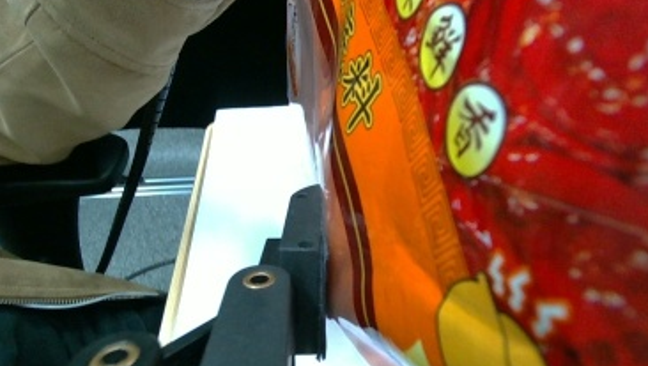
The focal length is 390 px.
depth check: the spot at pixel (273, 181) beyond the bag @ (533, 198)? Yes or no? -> Yes
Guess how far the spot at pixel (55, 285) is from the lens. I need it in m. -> About 0.318 metres
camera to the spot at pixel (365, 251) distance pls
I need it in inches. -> About 3.0 inches
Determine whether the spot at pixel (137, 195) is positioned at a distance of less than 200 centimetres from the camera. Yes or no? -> Yes
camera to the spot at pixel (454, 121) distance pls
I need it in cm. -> About 5.5 centimetres
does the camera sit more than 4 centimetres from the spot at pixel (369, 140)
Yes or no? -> Yes
